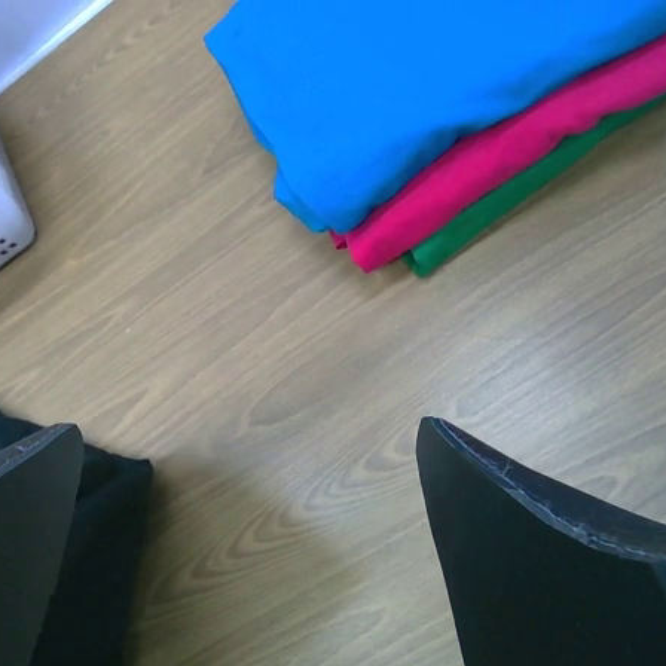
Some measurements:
Along the approach axis only, how far from the fingertips to the black cloth at (x=78, y=654)? Give it in m. No need to be exact. Format: JSON
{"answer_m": 0.02}
How should I move, left or right, to get my gripper in line with the black cloth at (x=78, y=654)? Format: JSON
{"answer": "left"}
